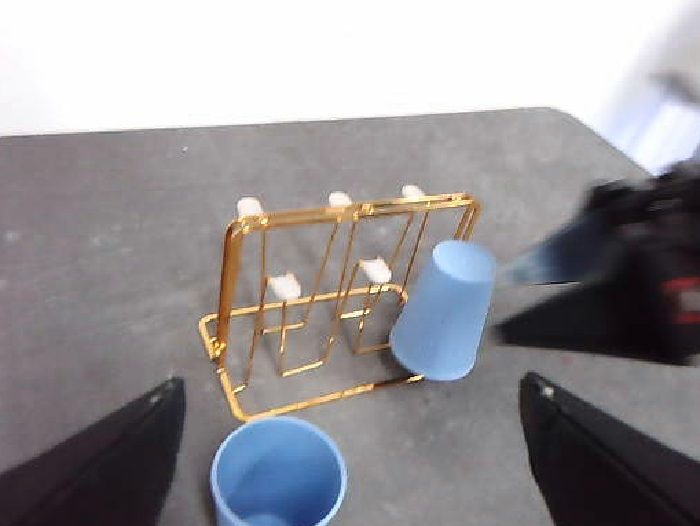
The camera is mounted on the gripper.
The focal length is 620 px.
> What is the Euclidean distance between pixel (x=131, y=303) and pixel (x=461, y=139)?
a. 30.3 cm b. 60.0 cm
b
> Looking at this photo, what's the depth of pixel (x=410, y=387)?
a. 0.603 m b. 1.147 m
a
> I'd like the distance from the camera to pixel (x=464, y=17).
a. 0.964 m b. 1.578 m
a
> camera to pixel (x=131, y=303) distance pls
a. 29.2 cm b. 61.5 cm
b
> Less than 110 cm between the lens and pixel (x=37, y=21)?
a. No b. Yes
b
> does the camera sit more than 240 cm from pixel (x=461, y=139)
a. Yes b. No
b
